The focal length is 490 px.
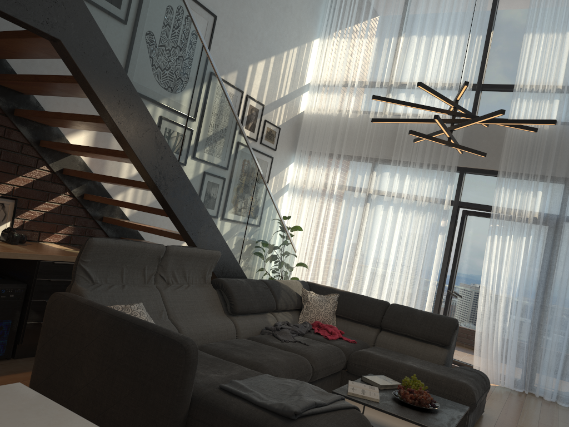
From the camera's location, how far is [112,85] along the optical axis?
9.78ft

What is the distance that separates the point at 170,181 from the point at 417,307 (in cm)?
386

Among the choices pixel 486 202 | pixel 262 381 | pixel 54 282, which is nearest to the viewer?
pixel 262 381

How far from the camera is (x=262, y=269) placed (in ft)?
16.0

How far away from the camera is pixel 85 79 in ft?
9.26

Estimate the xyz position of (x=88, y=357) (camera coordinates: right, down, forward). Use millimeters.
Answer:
(-1012, 740, 2539)

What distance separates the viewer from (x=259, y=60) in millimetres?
6261

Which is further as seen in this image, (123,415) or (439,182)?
(439,182)

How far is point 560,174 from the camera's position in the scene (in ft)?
18.1

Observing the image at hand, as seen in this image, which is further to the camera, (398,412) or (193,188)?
(193,188)

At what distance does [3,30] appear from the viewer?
354cm

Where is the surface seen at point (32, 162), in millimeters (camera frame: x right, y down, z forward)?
(-1989, -406, 3889)

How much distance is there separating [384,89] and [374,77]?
0.98ft

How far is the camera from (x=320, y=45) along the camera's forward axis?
730cm

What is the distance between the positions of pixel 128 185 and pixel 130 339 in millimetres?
1615

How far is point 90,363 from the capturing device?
252cm

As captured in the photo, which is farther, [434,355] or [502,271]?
[502,271]

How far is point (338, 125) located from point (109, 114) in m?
4.55

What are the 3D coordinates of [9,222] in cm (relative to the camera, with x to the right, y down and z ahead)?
(-211, 7, 377)

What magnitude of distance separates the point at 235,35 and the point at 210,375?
14.2 feet

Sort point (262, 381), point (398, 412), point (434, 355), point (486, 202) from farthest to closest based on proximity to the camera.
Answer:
point (486, 202), point (434, 355), point (398, 412), point (262, 381)

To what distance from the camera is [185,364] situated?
7.42ft

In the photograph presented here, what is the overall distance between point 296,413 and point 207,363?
789mm
